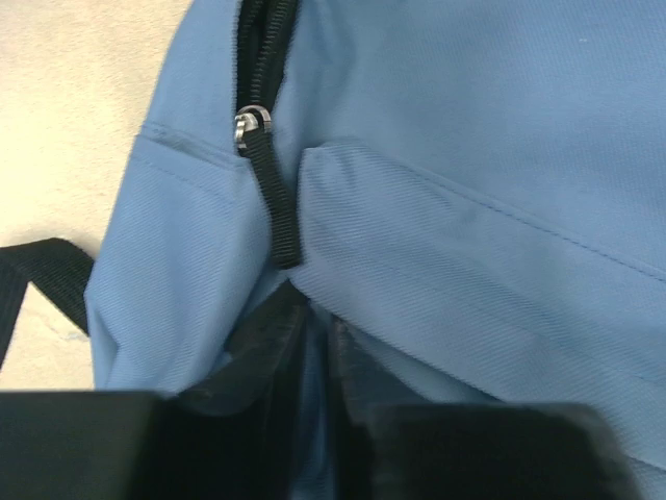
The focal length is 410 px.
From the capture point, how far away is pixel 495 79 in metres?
0.14

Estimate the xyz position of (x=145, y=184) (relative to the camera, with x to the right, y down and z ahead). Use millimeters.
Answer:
(-73, -26, 151)

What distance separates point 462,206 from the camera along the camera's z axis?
0.14 metres

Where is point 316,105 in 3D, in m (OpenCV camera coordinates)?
(-0.008, -0.051, 0.139)

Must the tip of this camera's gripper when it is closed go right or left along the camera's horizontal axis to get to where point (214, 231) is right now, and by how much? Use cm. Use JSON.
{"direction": "left", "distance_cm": 3.5}

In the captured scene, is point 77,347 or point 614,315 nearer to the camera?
point 614,315

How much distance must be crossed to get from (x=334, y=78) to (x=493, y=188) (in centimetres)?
6.8

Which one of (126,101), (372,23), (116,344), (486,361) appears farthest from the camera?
(126,101)

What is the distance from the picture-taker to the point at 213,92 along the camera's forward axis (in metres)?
0.14

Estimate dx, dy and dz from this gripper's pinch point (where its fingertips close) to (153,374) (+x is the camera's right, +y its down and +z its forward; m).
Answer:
(-0.066, 0.024, 0.012)

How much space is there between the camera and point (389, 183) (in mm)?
140

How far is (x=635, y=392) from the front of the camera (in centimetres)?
11.6

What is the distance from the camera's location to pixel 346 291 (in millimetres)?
130

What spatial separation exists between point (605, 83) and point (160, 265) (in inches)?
6.53

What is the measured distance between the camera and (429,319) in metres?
0.13

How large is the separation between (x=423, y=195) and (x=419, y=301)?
0.04 meters

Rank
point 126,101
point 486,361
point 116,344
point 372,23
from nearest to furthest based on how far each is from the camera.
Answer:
point 486,361, point 372,23, point 116,344, point 126,101

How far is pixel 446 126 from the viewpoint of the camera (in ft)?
0.47

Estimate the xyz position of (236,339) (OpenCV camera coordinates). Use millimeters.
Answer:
(-36, 30, 144)

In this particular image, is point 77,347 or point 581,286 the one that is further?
point 77,347

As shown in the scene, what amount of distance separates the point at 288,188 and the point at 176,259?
5.2 centimetres

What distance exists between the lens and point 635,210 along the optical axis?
132 millimetres

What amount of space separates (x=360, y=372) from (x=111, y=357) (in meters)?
0.13

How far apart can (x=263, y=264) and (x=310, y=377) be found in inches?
1.68

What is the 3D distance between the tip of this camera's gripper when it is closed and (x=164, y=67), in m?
0.11

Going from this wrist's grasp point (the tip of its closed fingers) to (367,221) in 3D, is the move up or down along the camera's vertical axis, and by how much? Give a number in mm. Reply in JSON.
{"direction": "up", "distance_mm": 35}

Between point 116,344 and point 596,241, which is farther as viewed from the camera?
point 116,344
